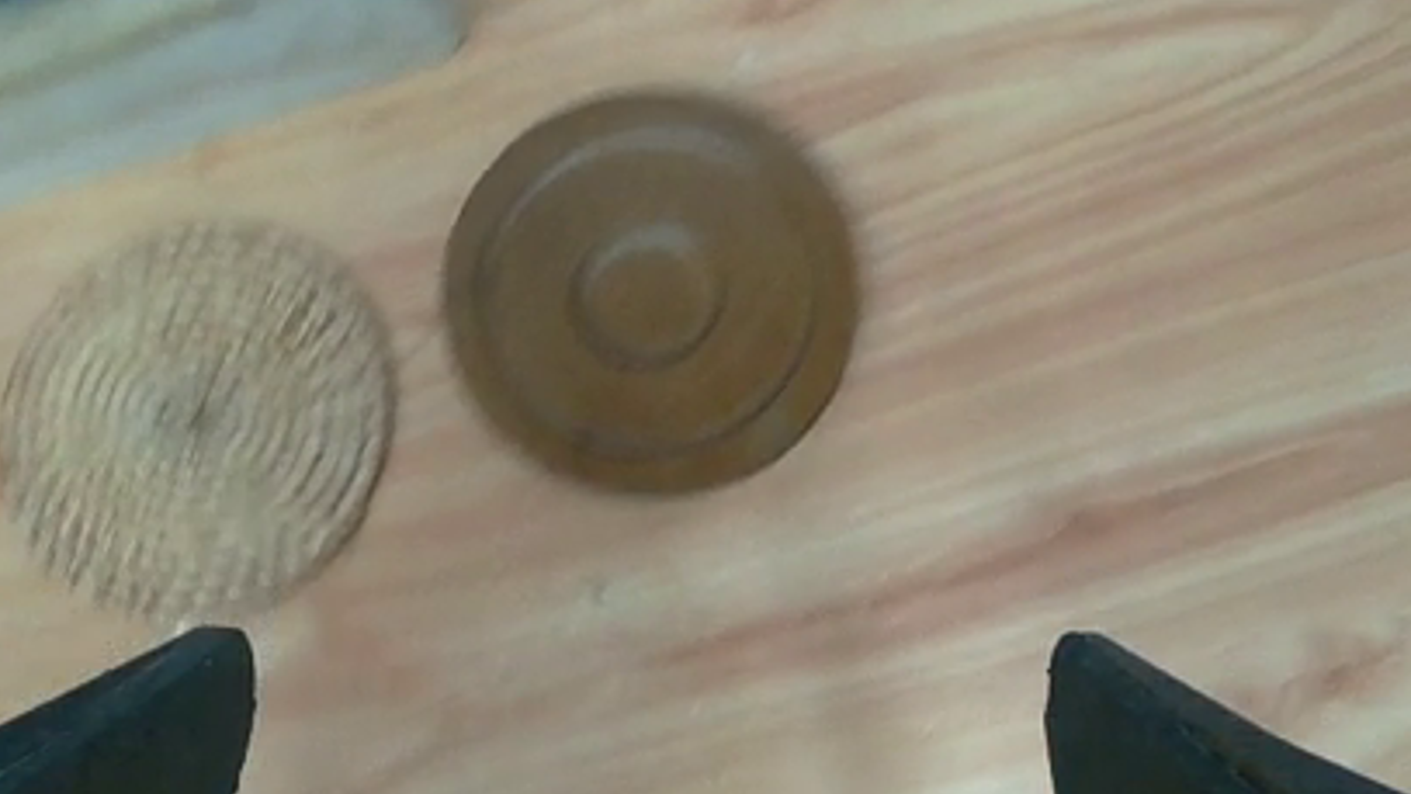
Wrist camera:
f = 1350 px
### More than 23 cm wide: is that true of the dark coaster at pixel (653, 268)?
No

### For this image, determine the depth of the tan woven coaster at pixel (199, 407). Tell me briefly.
35.8 cm, roughly.

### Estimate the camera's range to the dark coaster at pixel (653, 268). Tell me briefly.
I'd say 35.4 cm.

